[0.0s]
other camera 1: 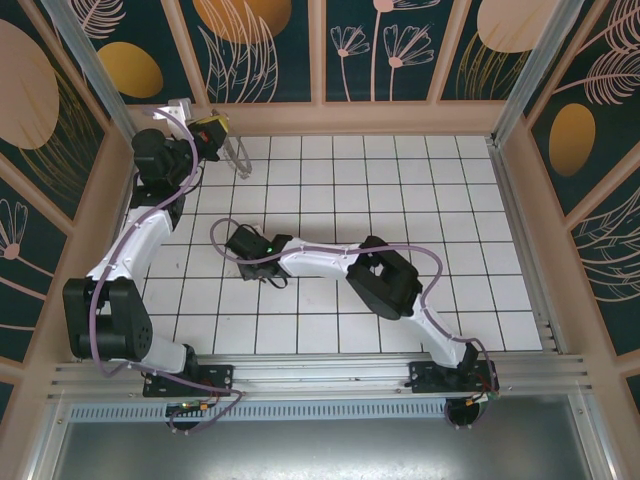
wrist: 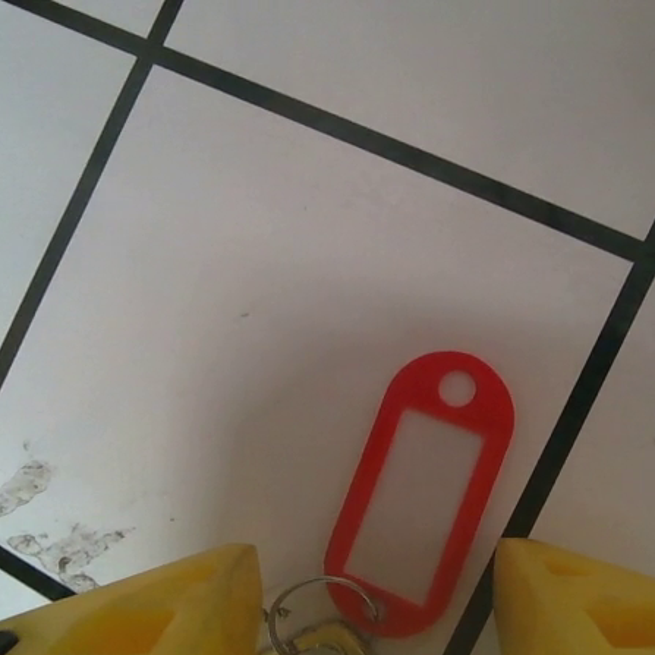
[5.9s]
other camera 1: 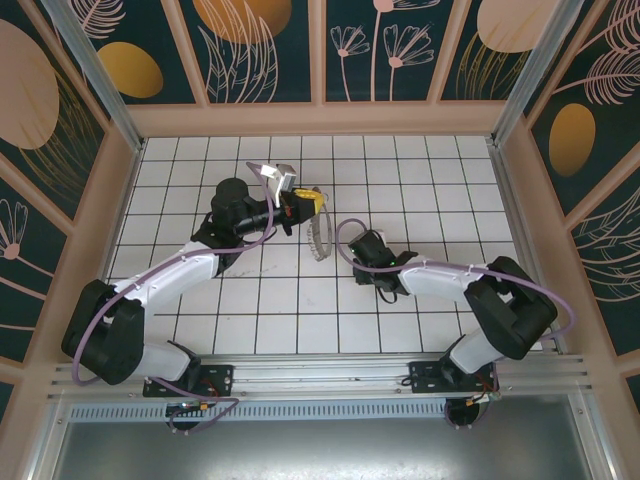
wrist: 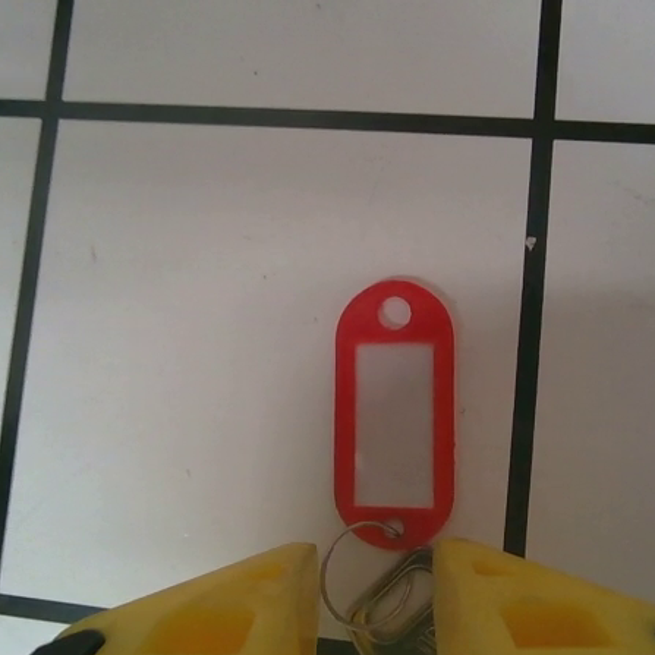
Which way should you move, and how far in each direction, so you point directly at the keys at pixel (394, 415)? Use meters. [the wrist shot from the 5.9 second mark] Jog 0.004 meters right and 0.015 meters up.
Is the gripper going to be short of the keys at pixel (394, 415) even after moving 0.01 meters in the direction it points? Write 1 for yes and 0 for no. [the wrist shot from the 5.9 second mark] 1
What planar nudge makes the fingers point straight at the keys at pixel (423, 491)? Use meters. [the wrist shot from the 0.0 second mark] Translate 0.008 meters right and 0.008 meters up.
